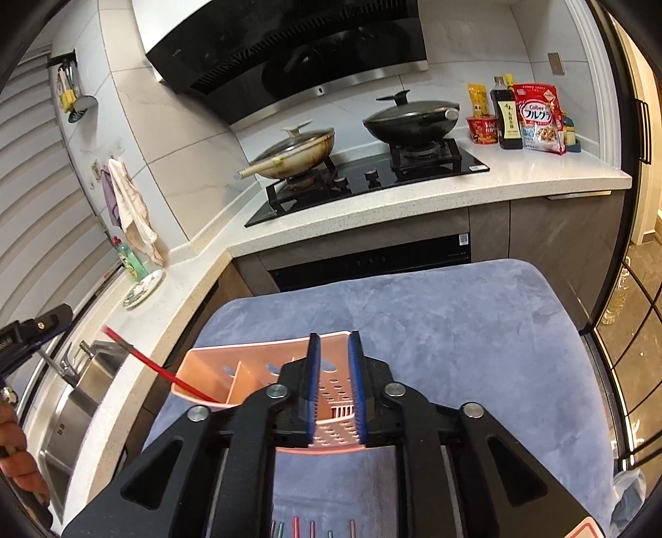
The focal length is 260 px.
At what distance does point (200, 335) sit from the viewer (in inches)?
20.35

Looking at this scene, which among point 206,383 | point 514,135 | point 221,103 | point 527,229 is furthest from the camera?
point 221,103

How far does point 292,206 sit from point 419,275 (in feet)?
1.616

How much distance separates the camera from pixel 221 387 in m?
0.270

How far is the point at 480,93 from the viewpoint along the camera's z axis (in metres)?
0.708

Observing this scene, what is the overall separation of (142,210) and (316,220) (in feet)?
2.002

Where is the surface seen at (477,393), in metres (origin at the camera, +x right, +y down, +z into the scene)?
(0.170, 0.136, 0.245)

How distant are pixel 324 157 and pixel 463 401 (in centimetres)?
78.8

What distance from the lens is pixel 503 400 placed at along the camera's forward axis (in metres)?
0.223

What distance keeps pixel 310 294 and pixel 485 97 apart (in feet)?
3.444

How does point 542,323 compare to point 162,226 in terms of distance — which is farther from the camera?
point 162,226

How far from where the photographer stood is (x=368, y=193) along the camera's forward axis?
662 millimetres

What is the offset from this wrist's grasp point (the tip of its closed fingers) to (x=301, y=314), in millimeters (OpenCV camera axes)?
(-57, 30, 332)

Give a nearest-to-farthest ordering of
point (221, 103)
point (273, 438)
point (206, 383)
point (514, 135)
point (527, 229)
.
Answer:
1. point (273, 438)
2. point (206, 383)
3. point (527, 229)
4. point (514, 135)
5. point (221, 103)

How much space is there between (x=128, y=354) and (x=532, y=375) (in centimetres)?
77.1

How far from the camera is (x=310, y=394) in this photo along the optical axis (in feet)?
0.262

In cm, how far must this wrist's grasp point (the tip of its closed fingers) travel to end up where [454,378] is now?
22.4

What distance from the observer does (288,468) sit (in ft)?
0.802

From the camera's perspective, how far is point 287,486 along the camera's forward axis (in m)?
0.224

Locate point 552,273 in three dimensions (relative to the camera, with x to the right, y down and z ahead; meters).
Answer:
(0.703, -0.014, 0.596)

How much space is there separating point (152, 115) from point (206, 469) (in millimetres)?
978

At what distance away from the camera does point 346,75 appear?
0.761 meters

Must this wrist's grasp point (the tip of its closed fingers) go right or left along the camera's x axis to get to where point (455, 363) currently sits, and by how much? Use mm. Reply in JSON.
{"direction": "right", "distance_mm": 155}

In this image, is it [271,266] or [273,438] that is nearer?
[273,438]

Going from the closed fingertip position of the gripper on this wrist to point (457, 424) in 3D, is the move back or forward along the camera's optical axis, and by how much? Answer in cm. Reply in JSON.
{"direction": "back", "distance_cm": 6.6}

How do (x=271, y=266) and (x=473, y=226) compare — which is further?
(x=271, y=266)

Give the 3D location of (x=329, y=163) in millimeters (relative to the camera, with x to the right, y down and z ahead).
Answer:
(-14, -435, 908)
